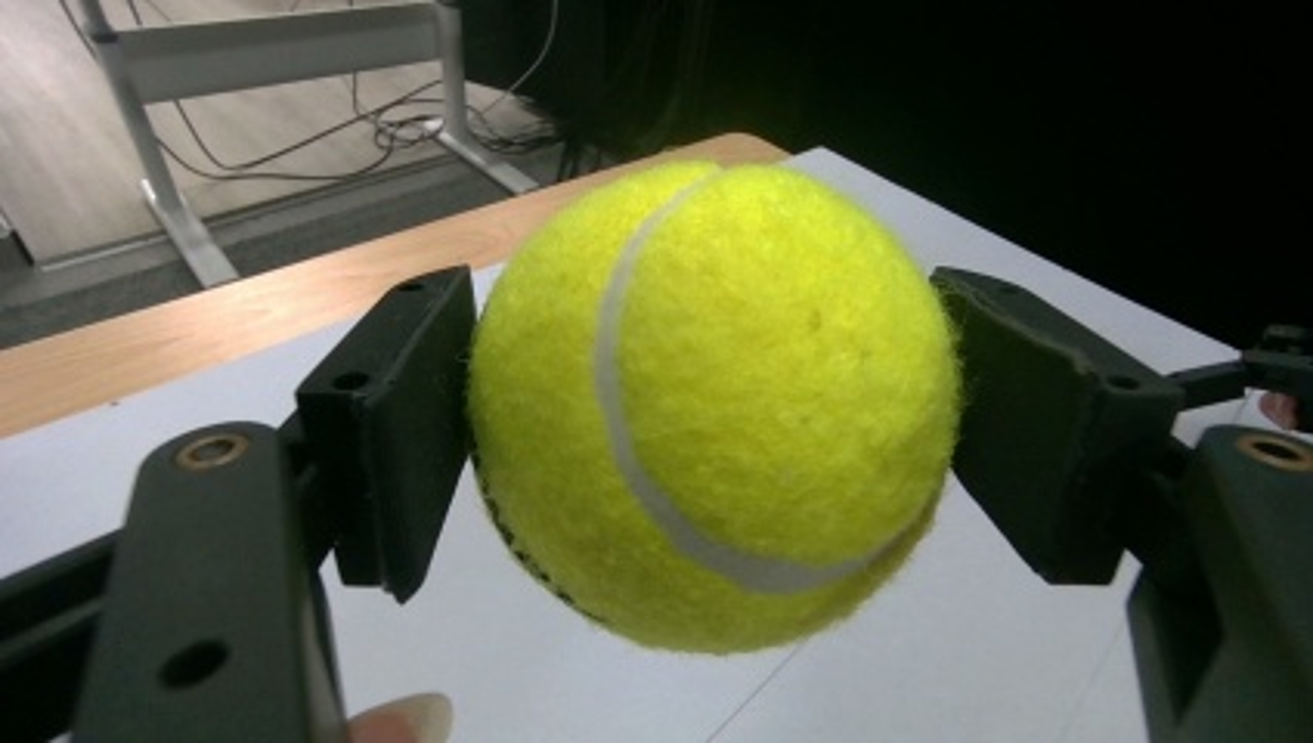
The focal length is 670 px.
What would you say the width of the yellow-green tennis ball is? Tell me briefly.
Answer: About 53 millimetres across.
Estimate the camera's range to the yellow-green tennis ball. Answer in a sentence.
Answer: Its depth is about 61 millimetres.
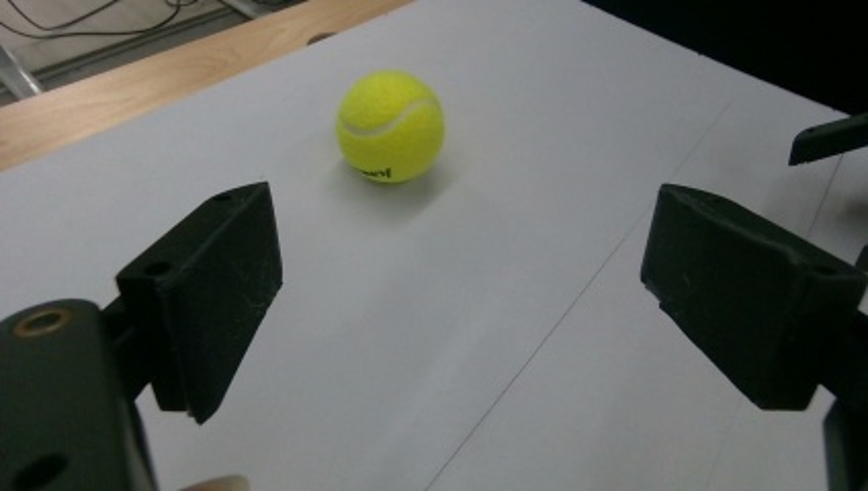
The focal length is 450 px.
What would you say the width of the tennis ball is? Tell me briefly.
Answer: About 61 millimetres across.
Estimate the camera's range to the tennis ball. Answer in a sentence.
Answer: Its depth is about 241 millimetres.
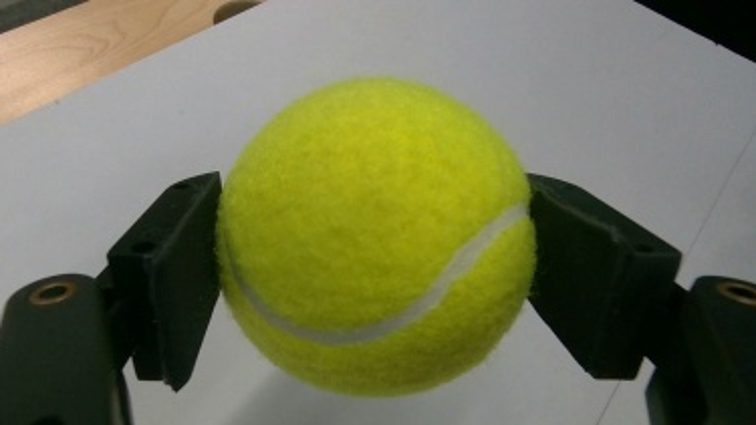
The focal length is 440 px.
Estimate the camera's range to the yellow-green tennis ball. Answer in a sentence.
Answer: Its depth is about 61 millimetres.
